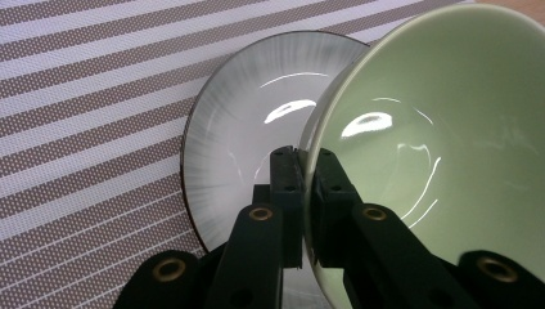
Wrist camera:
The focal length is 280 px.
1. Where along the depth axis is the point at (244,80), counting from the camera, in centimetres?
18.4 cm
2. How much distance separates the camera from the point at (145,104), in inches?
7.3 in
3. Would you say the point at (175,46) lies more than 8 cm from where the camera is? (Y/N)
Y
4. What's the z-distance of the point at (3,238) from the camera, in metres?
0.155 m
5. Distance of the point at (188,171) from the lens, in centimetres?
15.5 cm
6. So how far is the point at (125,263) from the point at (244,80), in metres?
0.135 m
